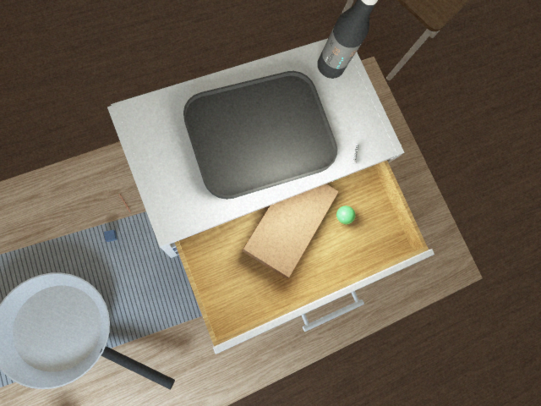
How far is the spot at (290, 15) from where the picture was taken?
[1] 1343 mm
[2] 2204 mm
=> 2
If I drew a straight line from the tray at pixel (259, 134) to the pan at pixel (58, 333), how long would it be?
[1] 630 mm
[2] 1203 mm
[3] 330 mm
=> 1
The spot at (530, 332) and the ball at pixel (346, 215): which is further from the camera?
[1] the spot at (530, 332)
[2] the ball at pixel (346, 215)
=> 1
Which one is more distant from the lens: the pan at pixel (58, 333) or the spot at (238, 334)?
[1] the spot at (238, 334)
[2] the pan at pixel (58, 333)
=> 2
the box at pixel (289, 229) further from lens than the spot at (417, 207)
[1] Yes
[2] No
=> 2
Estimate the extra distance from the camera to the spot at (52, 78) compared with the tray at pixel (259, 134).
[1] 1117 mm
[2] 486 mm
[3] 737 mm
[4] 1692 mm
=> 1
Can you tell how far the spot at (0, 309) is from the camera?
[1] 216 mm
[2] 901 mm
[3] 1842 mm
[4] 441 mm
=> 2
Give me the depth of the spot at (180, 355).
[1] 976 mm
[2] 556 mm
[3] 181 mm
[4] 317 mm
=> 1
